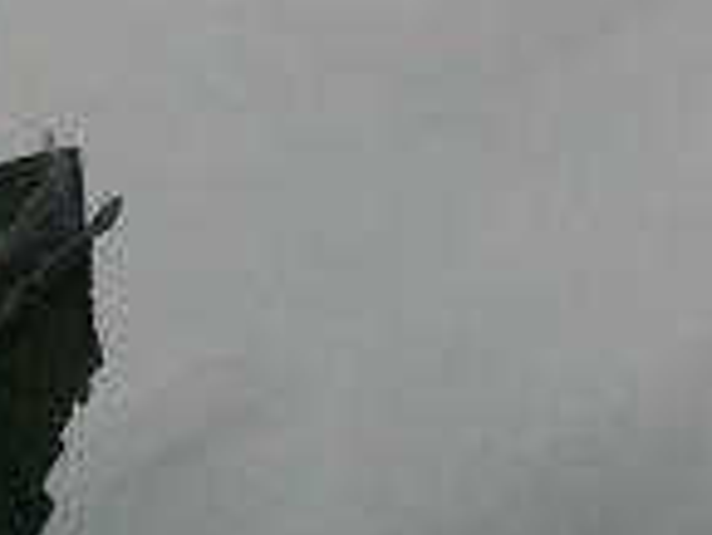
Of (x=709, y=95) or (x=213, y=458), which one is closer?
(x=213, y=458)

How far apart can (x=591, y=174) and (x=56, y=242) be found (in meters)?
0.130

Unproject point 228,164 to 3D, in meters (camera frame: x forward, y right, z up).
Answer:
(0.209, -0.025, 0.021)

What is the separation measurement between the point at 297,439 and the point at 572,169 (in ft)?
0.252

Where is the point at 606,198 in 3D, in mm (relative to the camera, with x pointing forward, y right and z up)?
(195, 46, 13)

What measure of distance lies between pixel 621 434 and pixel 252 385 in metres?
0.056

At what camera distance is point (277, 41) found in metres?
0.239

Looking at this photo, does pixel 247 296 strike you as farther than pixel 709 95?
No

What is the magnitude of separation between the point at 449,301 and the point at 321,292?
2.2 centimetres

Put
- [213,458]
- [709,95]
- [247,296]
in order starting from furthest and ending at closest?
[709,95]
[247,296]
[213,458]

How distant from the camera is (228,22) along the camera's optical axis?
0.813 ft

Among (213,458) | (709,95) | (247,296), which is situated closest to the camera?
(213,458)

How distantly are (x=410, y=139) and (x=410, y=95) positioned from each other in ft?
0.049

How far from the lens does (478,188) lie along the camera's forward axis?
19.9 centimetres

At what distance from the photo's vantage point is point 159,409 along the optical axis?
169mm

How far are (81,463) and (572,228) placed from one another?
0.091m

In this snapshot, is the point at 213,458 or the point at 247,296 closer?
the point at 213,458

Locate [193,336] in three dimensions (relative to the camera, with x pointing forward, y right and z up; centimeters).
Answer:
(17.9, -2.7, -1.1)

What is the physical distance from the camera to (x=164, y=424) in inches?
6.58

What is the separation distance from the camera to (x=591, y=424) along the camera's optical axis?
161 mm

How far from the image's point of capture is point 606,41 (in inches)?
9.07

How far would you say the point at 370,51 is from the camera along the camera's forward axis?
234 millimetres

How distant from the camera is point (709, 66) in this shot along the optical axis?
0.222 metres
